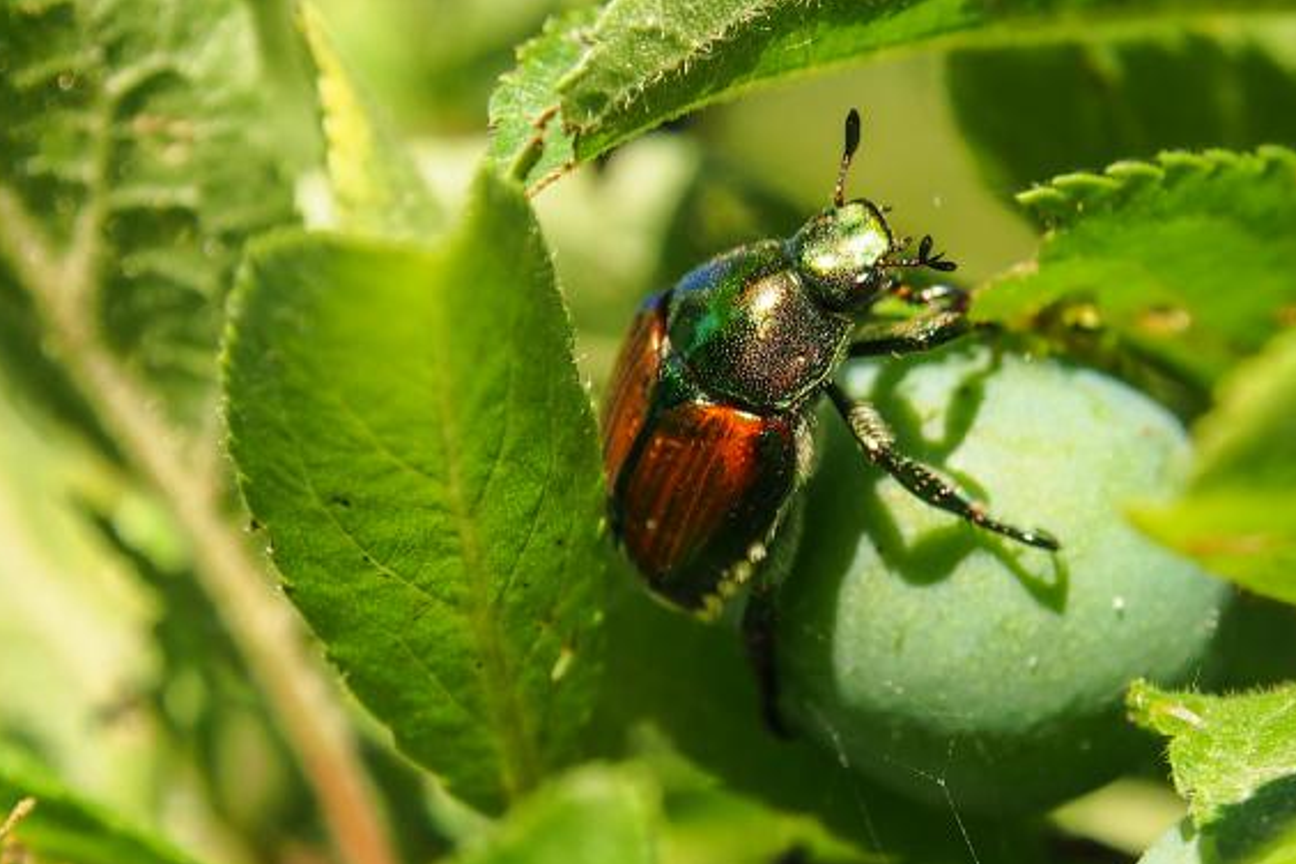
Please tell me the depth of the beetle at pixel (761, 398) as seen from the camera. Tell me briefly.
Around 0.098 m.
